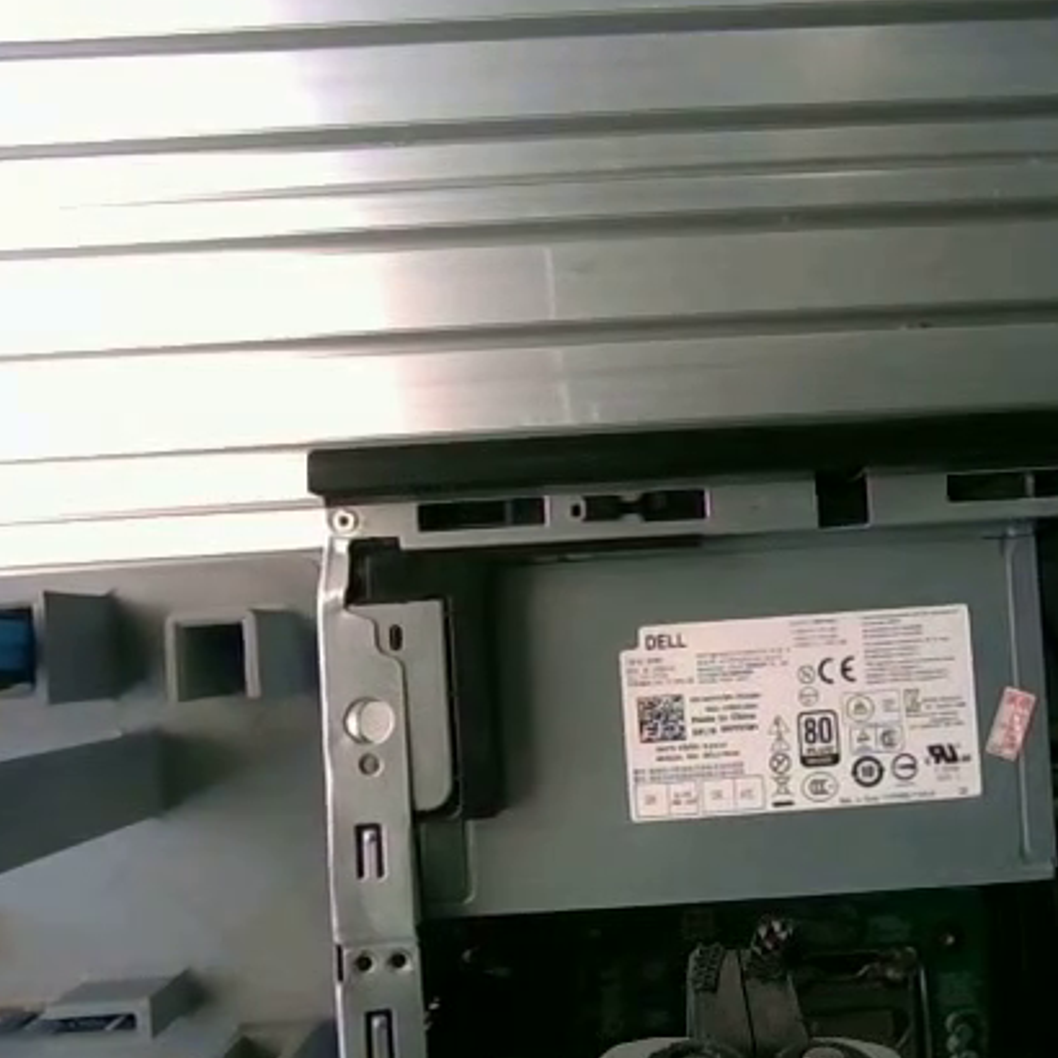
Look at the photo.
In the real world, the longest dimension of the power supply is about 11 cm.
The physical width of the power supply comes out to 8 cm.
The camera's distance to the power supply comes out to 22 cm.
